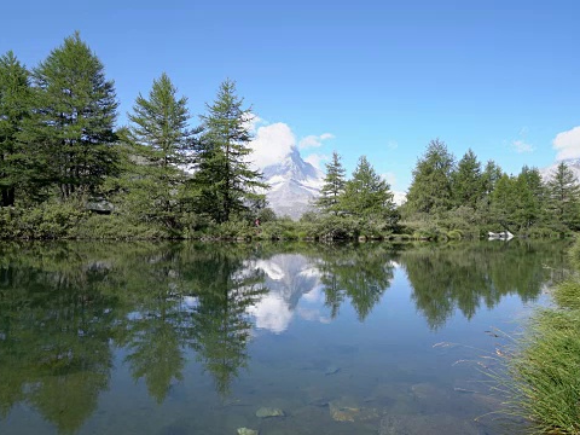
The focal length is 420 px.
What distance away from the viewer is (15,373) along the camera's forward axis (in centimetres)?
439

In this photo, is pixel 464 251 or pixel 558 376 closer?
pixel 558 376

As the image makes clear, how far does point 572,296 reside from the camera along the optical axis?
6907mm

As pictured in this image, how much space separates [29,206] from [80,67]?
35.5ft

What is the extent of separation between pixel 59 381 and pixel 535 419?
14.9ft

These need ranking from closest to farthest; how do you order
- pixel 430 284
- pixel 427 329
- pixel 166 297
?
1. pixel 427 329
2. pixel 166 297
3. pixel 430 284

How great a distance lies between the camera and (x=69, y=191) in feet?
98.5

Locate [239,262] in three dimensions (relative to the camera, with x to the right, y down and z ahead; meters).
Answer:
(-2.00, 1.79, 16.48)

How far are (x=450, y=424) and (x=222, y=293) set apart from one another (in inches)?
267

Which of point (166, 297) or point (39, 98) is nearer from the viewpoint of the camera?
point (166, 297)

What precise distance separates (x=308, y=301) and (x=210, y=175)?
982 inches

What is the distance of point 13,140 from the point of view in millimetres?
27132

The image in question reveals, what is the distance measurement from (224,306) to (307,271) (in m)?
6.70

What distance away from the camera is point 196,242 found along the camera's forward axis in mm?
28442

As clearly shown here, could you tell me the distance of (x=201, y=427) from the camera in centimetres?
354

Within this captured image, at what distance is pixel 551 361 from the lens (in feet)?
11.8

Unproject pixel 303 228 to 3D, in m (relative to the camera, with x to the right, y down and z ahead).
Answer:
(1.14, 0.99, 36.38)

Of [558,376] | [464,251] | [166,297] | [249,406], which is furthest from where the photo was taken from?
[464,251]

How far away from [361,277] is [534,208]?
54575 millimetres

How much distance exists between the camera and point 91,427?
3.42 metres

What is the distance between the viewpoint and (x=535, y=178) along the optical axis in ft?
206

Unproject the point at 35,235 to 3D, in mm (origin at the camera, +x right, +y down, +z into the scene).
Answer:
(-16136, 1112, 25594)

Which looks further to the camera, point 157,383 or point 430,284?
point 430,284
